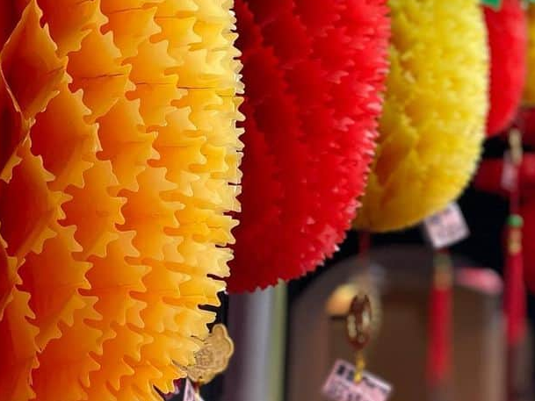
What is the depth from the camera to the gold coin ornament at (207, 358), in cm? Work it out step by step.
Edge pixels: (225, 326), (192, 383)
Real span across the line of sight: about 5.1 cm
Span in the image = sqrt((225 - 192)^2 + (383 - 326)^2) = 66 px
Focal length: about 1420 px
Depth = focal length * real span / span in the image = 1420 * 5.1 / 66 = 109.7 cm
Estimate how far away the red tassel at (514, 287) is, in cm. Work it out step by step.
Edge pixels: (515, 214), (514, 344)
Real span across the line of sight: about 18.6 cm
Span in the image = sqrt((515 - 514)^2 + (344 - 214)^2) = 130 px
Depth = focal length * real span / span in the image = 1420 * 18.6 / 130 = 203.2 cm
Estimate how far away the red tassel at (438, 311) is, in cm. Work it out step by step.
Edge pixels: (441, 252), (439, 385)
Real span across the line of sight: about 28.9 cm
Span in the image = sqrt((441 - 439)^2 + (385 - 252)^2) = 133 px
Depth = focal length * real span / span in the image = 1420 * 28.9 / 133 = 308.6 cm
